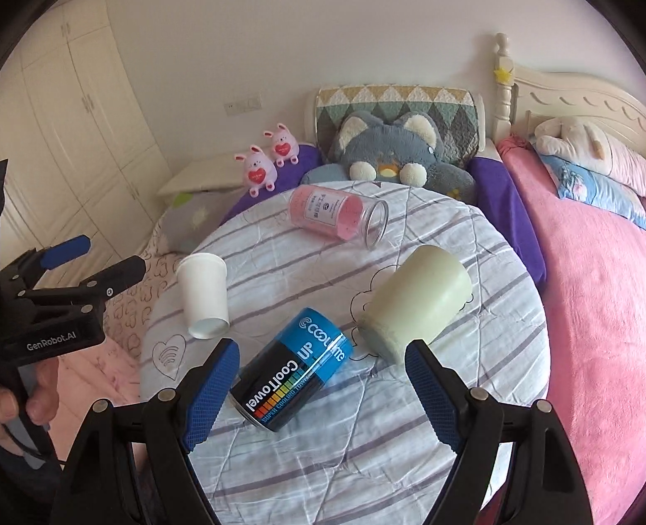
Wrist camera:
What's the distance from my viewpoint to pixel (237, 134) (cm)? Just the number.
136.2
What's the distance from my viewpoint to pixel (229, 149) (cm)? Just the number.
146.6
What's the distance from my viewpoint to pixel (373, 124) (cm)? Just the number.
81.7
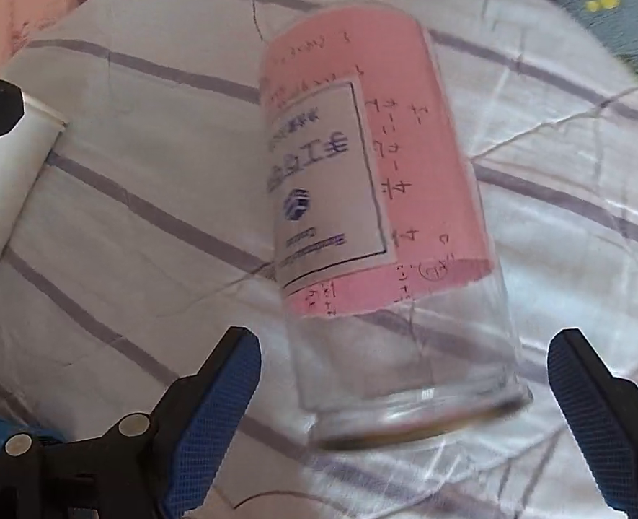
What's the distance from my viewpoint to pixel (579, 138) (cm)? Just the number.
16.2
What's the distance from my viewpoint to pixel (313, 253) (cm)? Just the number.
11.2
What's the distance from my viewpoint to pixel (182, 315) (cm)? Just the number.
17.9
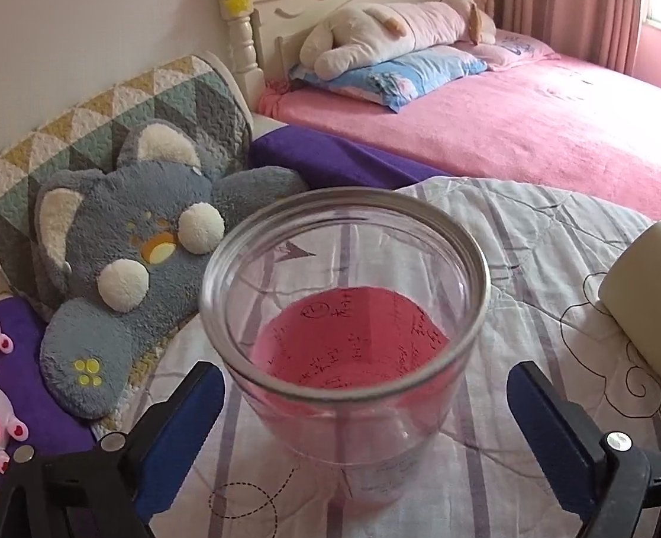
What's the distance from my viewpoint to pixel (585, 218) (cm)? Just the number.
27.2
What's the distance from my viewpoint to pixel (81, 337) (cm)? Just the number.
50.0
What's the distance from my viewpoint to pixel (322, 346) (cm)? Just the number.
13.6
